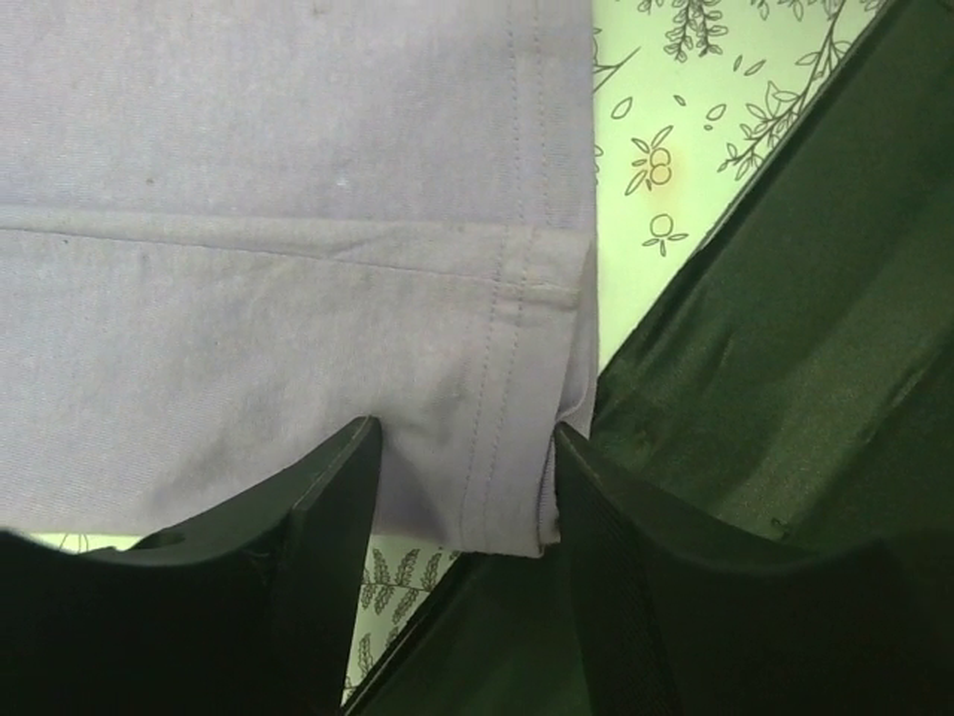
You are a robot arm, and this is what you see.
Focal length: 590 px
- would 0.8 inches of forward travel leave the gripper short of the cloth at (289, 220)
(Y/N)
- Y.
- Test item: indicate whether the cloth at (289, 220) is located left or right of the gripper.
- Left.
